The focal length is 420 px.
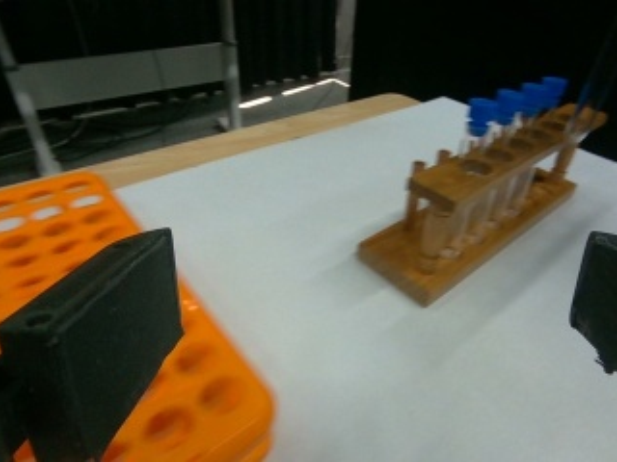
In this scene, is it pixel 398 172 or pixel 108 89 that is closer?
pixel 398 172

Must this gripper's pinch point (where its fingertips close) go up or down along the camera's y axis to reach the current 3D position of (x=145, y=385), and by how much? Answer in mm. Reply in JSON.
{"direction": "down", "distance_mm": 26}

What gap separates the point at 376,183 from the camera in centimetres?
41.0

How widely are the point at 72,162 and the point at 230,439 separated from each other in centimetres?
179.8

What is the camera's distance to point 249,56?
7.501 ft

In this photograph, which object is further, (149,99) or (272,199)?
(149,99)

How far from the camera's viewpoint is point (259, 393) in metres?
0.174

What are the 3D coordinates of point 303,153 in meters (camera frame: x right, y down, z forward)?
(-0.005, -0.085, 0.458)

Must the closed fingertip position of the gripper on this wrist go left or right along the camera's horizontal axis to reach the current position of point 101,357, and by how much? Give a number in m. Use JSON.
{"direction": "left", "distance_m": 0.049}

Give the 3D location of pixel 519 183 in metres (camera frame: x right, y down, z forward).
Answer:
(0.171, -0.038, 0.327)

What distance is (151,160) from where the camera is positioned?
0.475m

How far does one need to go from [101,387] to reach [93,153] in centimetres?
191.8

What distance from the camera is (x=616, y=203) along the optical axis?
0.394 meters

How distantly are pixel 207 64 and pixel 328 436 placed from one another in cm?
177.0

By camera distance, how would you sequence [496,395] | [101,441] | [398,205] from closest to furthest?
[101,441] < [496,395] < [398,205]

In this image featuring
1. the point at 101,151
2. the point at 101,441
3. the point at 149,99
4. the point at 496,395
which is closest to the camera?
the point at 101,441

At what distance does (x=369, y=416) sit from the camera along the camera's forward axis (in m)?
0.217

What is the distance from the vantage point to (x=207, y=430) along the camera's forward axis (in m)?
0.161

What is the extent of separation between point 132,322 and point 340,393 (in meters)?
0.176

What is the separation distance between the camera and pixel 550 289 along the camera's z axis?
0.970 ft

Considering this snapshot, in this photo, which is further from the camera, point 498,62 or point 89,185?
point 498,62

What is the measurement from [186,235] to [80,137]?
1798 millimetres

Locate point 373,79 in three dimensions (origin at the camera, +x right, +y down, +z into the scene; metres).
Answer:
(0.232, -0.541, 1.484)

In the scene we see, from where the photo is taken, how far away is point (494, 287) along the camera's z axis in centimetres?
29.6

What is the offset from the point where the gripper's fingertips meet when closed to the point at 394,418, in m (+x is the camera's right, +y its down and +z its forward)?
(0.028, 0.096, 0.105)

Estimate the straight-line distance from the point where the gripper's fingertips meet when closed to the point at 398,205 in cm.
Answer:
28.0

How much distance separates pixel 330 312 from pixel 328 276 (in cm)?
3.5
